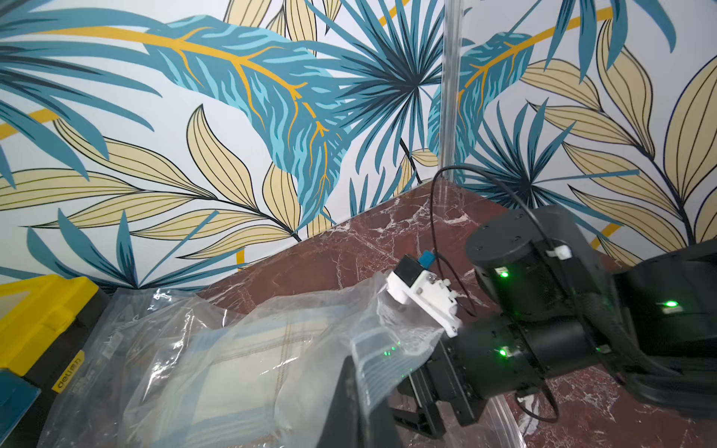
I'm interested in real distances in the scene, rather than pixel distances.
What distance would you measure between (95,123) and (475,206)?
80.4cm

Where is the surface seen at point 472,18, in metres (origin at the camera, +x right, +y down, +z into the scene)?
(0.280, -0.469, 0.612)

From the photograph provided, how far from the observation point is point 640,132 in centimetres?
44.0

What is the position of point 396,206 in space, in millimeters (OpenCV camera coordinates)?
(112, -46, 736)

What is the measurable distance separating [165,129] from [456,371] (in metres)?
0.569

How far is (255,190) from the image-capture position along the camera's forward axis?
22.99 inches

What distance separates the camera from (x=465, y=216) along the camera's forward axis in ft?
2.146

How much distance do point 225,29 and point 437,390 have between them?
23.33 inches

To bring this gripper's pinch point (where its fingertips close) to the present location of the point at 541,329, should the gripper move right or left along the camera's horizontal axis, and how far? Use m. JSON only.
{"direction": "right", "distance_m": 0.141}

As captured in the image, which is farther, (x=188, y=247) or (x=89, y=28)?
(x=188, y=247)

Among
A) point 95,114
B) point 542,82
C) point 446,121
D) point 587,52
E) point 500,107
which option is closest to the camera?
point 95,114

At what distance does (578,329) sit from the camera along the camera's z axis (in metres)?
0.181

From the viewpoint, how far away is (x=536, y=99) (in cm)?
56.1

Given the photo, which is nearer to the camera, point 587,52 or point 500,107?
point 587,52

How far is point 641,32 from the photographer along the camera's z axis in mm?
397

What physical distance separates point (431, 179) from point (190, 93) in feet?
2.253

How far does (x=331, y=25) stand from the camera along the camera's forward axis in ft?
1.726

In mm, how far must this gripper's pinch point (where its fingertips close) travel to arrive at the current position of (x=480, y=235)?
156

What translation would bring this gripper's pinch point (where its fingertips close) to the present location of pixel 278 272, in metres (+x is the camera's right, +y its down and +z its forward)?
(-0.186, 0.058, 0.492)

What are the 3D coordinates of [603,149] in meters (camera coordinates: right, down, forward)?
(0.482, -0.135, 0.492)

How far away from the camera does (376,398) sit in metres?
0.072

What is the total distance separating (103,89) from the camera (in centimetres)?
39.8

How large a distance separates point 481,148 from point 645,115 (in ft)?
1.093

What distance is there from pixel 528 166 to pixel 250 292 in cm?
72.4

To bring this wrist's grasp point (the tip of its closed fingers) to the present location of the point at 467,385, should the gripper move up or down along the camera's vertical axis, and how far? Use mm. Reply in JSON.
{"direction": "down", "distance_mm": 77}

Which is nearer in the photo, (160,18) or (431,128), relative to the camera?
(160,18)

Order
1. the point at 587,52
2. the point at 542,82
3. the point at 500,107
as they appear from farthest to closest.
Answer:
the point at 500,107
the point at 542,82
the point at 587,52
